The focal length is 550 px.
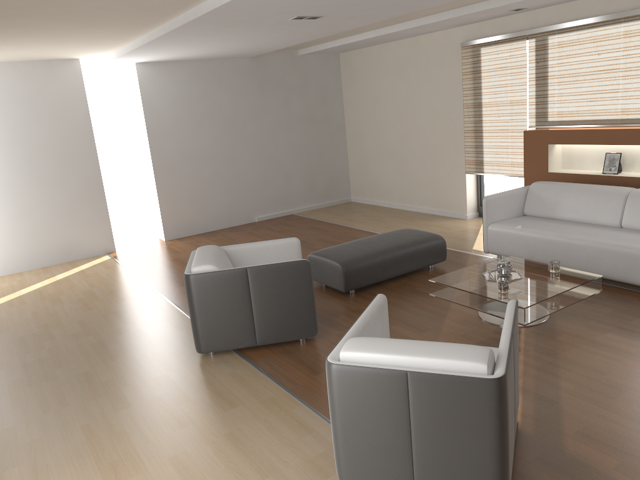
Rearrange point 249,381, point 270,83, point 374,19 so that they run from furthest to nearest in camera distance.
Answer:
point 270,83 → point 374,19 → point 249,381

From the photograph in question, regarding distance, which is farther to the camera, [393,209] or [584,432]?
[393,209]

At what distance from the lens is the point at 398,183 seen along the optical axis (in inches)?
342

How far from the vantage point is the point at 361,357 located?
236cm

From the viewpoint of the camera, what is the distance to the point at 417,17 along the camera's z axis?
640 cm

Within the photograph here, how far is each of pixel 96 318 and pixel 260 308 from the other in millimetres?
2015

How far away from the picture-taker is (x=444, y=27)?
6.94 m

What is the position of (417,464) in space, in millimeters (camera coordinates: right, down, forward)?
(408, 941, 2329)

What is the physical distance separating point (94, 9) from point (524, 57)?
15.1 feet

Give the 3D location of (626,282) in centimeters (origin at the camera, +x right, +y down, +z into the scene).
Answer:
(252, 35, 456)

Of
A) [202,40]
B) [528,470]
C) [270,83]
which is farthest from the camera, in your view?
[270,83]

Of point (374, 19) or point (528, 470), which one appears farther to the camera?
point (374, 19)

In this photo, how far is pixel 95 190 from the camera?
24.6 ft

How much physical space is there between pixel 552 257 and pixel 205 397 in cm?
337

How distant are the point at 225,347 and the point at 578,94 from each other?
4.55m

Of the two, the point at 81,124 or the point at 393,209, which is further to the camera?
the point at 393,209

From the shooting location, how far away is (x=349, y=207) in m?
9.27

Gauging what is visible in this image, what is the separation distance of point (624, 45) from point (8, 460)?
6.10 meters

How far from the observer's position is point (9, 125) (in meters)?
6.84

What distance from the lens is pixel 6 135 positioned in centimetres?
684

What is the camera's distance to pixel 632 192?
16.5 ft

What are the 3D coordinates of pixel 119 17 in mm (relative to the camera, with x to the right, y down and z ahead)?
(-1684, -1862, 4646)

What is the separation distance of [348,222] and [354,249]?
2822 mm
